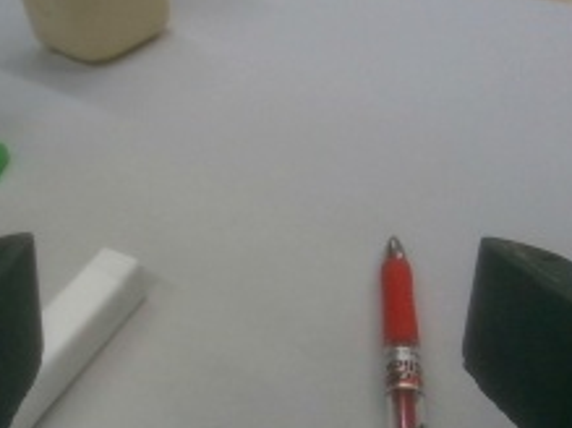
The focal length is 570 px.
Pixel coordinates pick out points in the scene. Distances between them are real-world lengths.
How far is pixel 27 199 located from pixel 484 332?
23.7 centimetres

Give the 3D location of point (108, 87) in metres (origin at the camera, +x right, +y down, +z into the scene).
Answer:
(-0.115, -0.082, 0.355)

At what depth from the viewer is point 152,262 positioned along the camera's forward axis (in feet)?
0.775

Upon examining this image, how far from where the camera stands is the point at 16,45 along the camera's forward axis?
0.408 metres

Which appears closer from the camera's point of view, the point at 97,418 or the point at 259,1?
the point at 97,418

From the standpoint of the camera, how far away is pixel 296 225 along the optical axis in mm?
254

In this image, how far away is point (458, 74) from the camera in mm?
356

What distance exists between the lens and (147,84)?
35.6 cm

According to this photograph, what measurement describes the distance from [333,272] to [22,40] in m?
0.328

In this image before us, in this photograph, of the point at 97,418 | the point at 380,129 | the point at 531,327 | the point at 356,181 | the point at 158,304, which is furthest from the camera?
the point at 380,129

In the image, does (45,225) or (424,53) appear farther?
(424,53)

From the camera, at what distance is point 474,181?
277 mm

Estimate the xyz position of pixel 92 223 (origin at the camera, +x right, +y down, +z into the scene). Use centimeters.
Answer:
(-9.0, 0.4, 25.5)

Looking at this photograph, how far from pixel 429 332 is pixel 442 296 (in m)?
0.019

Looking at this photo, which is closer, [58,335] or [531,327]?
[531,327]

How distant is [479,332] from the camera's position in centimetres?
9.8

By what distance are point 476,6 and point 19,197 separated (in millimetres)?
341

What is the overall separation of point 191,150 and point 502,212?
0.496 feet

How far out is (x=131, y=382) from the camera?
7.53 inches

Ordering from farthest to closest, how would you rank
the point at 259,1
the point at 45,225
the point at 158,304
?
the point at 259,1
the point at 45,225
the point at 158,304

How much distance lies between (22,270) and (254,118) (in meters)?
0.250

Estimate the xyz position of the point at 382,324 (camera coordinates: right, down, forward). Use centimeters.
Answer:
(3.4, 4.0, 21.2)

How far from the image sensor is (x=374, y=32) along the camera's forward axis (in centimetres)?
40.5
